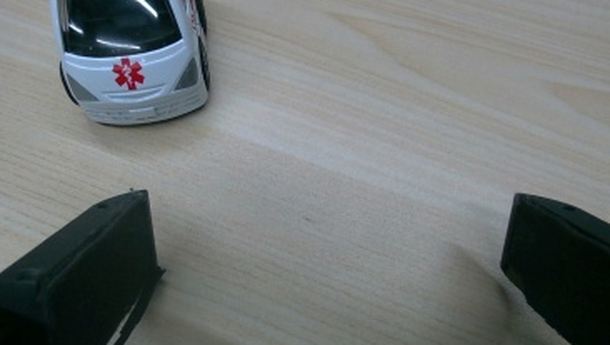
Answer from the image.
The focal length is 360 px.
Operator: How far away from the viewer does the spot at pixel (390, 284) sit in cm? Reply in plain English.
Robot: The spot at pixel (390, 284) sits about 9.7 cm away.
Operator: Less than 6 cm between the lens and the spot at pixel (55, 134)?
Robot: No.
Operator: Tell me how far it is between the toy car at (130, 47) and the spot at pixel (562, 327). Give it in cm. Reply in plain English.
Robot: Roughly 12.3 cm.
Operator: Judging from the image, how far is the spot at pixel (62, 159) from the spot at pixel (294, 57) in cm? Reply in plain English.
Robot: About 8.5 cm apart.
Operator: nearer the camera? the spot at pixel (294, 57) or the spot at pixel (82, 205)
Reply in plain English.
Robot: The spot at pixel (82, 205) is the nearer one.
